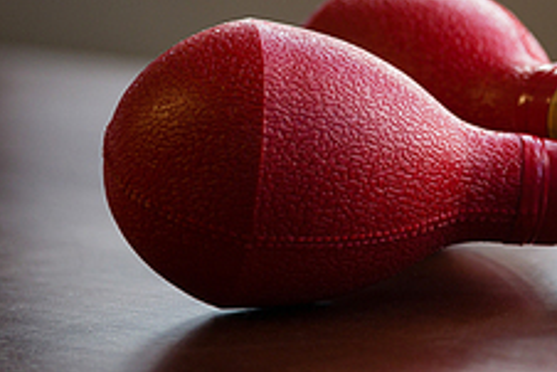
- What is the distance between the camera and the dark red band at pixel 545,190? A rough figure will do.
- Close to 69 centimeters.
